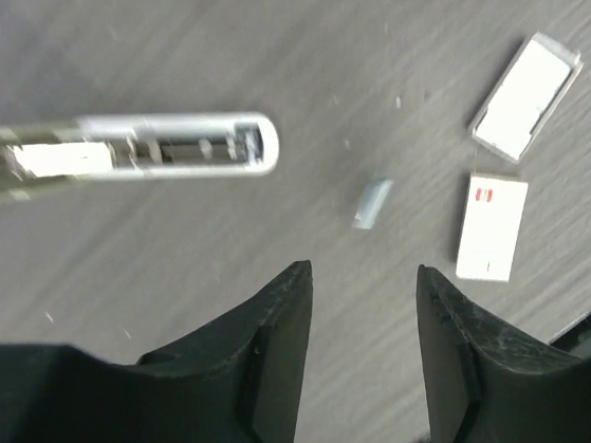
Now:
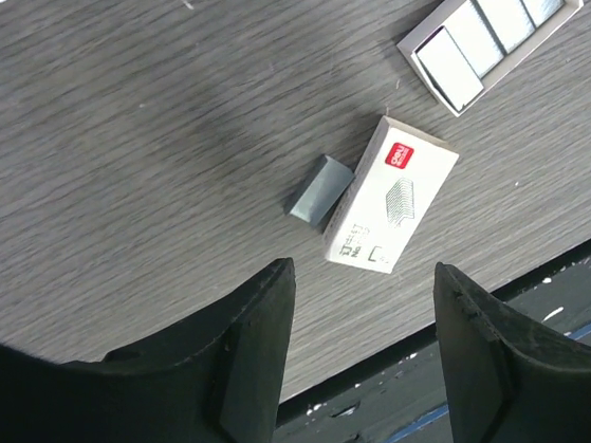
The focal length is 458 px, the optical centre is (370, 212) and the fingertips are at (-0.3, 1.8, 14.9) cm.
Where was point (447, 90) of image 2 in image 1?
[505, 146]
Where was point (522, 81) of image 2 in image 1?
[568, 124]
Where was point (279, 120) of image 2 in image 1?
[408, 192]
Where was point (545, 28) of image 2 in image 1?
[563, 88]
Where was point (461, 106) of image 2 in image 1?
[519, 154]
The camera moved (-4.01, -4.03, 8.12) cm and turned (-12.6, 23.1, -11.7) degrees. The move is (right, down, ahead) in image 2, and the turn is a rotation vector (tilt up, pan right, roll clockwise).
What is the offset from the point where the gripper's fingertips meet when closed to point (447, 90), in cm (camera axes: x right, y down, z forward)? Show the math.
In image 1: (505, 146)
Lens distortion: small
Without the rotation = (505, 146) rotated by (12.6, -23.1, 11.7) degrees = (340, 53)
Parallax in x = 340 - 447 = -107 px
Pixels from centre = 340 - 370 = -30 px
Depth = (focal length * move right - pixels from centre * move ahead) / parallax = (458 * (-4.01) - (-30) * 8.12) / (-107) = (-1836.58 - (-243.6)) / (-107) = -1592.98 / (-107) = 14.9 cm
Right of the camera = (x - centre x) * depth / focal length = (447 - 370) * 14.9 / 458 = 2.5 cm
Down from the camera = (y - centre y) * depth / focal length = (90 - 212) * 14.9 / 458 = -4.0 cm
From the fingertips = (right, down, depth) - fingertips = (2.5, -4.0, 14.9) - (-0.3, 1.8, 14.9) = (2.8, -5.8, 0.0) cm
Would closing now pinch that exact spot? no
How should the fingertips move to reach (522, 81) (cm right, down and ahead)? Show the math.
In image 1: (568, 124)
Lens distortion: small
Without the rotation = (568, 124) rotated by (12.6, -23.1, 11.7) degrees = (401, 50)
Parallax in x = 401 - 522 = -121 px
Pixels from centre = 401 - 370 = 31 px
Depth = (focal length * move right - pixels from centre * move ahead) / parallax = (458 * (-4.01) - 31 * 8.12) / (-121) = (-1836.58 - 251.72) / (-121) = -2088.3 / (-121) = 17.3 cm
Right of the camera = (x - centre x) * depth / focal length = (522 - 370) * 17.3 / 458 = 5.7 cm
Down from the camera = (y - centre y) * depth / focal length = (81 - 212) * 17.3 / 458 = -4.9 cm
From the fingertips = (right, down, depth) - fingertips = (5.7, -4.9, 17.3) - (-0.3, 1.8, 14.9) = (6.0, -6.7, 2.4) cm
Would closing now pinch that exact spot? no
